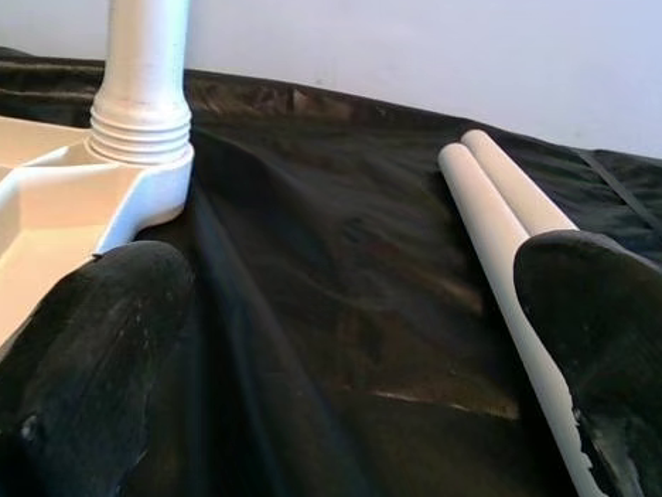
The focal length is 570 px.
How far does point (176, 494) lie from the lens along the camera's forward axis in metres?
0.137

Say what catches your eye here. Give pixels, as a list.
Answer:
- loose legs (521, 228)

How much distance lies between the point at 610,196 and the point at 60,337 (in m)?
0.460

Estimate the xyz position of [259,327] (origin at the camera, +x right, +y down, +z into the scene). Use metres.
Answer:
(-0.026, 0.028, 0.204)

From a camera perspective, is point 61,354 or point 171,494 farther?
point 171,494

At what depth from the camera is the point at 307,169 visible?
360mm

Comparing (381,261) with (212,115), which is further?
(212,115)

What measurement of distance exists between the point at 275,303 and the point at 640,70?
0.469m

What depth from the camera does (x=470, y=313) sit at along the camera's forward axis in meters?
0.249

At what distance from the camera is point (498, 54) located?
500 mm

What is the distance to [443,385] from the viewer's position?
0.204m

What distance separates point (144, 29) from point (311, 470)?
7.66 inches

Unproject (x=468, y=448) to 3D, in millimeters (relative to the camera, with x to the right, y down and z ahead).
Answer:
(42, 61, 181)

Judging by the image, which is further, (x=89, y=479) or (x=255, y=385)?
(x=255, y=385)

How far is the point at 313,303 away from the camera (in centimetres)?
22.9

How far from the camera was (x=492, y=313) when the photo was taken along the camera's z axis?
0.826ft

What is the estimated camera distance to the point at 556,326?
0.091m

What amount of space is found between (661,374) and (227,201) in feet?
0.813
